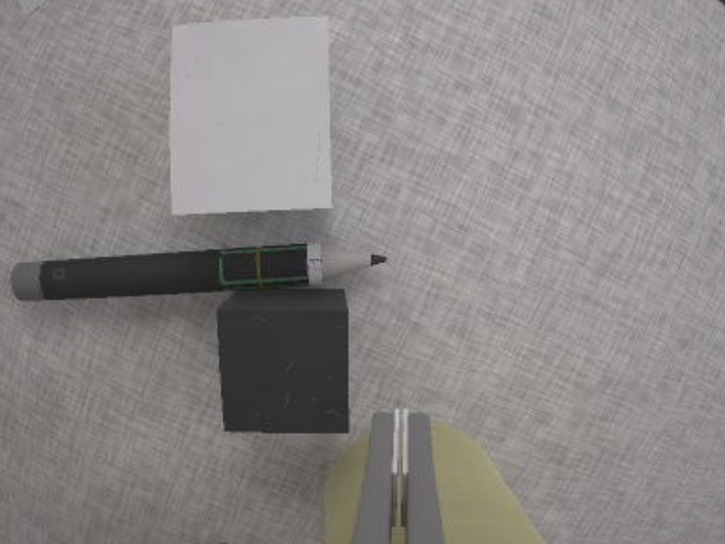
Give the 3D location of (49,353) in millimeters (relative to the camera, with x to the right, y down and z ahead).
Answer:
(-133, 36, 197)

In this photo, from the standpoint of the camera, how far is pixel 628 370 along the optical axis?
0.705ft

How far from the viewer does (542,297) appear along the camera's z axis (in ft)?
0.680

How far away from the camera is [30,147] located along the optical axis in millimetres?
185

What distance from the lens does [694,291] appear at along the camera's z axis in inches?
8.37

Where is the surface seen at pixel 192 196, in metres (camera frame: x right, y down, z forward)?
(-0.049, -0.021, 0.146)

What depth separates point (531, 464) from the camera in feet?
0.713

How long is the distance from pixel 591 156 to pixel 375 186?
91 millimetres

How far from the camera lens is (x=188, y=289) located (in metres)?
0.185

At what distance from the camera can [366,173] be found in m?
0.196

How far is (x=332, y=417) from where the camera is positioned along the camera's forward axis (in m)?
0.165
